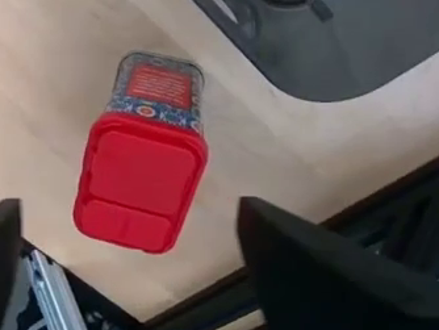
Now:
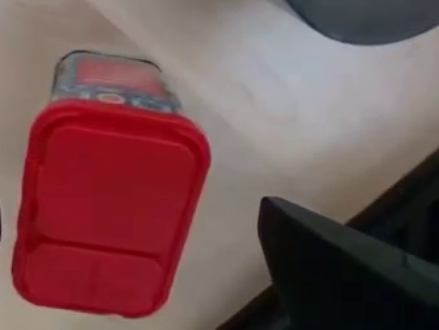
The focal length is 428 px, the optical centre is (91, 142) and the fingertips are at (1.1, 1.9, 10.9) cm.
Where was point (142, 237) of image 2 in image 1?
[158, 204]
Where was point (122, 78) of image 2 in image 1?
[162, 90]
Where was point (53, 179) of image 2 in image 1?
[102, 162]
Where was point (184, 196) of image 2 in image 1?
[187, 183]
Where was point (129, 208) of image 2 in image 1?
[150, 186]
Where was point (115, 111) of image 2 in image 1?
[145, 124]
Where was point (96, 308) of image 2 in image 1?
[127, 244]
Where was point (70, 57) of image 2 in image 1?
[130, 57]
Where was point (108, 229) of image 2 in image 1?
[136, 196]
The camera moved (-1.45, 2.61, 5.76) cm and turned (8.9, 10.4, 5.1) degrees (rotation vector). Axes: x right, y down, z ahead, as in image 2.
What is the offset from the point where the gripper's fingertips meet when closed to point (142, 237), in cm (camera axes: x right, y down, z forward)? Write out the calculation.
Same point in image 1: (158, 204)
Lens distortion: small
Without the rotation = (158, 204) rotated by (-8.9, -10.4, -5.1) degrees = (89, 270)
Parallax in x = 89 - 142 = -53 px
Pixels from centre = 89 - 91 = -2 px
Depth = (focal length * move right - pixels from centre * move ahead) / parallax = (428 * (-1.45) - (-2) * 5.76) / (-53) = (-620.6 - (-11.52)) / (-53) = -609.08 / (-53) = 11.5 cm
Right of the camera = (x - centre x) * depth / focal length = (142 - 91) * 11.5 / 428 = 1.4 cm
Down from the camera = (y - centre y) * depth / focal length = (237 - 142) * 11.5 / 428 = 2.6 cm
From the fingertips = (right, down, depth) - fingertips = (1.4, 2.6, 11.5) - (1.1, 1.9, 10.9) = (0.3, 0.7, 0.6) cm
Between the fingers? yes
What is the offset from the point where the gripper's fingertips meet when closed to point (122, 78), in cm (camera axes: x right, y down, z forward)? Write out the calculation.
Same point in image 1: (162, 90)
Lens distortion: small
Without the rotation = (162, 90) rotated by (-8.9, -10.4, -5.1) degrees = (82, 155)
Parallax in y = 155 - 78 = 77 px
Pixels from centre = 155 - 142 = 13 px
Depth = (focal length * move down - pixels from centre * move ahead) / parallax = (428 * 2.61 - 13 * 5.76) / 77 = (1117.08 - 74.88) / 77 = 1042.2 / 77 = 13.5 cm
Right of the camera = (x - centre x) * depth / focal length = (122 - 91) * 13.5 / 428 = 1.0 cm
Down from the camera = (y - centre y) * depth / focal length = (78 - 142) * 13.5 / 428 = -2.0 cm
From the fingertips = (right, down, depth) - fingertips = (1.0, -2.0, 13.5) - (1.1, 1.9, 10.9) = (-0.1, -3.9, 2.6) cm
Between the fingers? no
